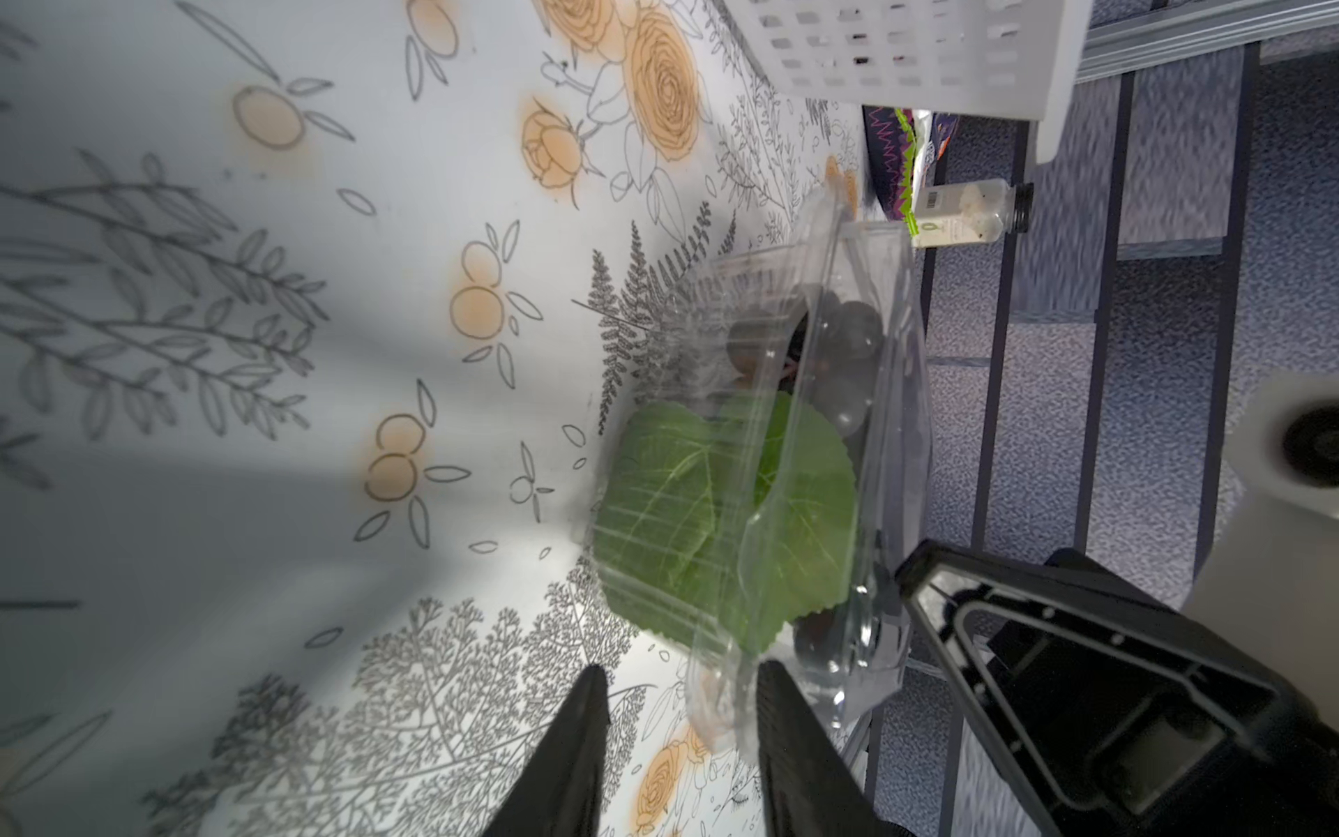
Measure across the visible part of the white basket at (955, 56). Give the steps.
True size ≈ 10.2 cm
Opposite edges: (770, 81), (1073, 81)
Size in the image = 1073 − 770 = 303 px
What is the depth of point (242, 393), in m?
0.07
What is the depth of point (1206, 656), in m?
0.11
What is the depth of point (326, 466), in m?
0.08
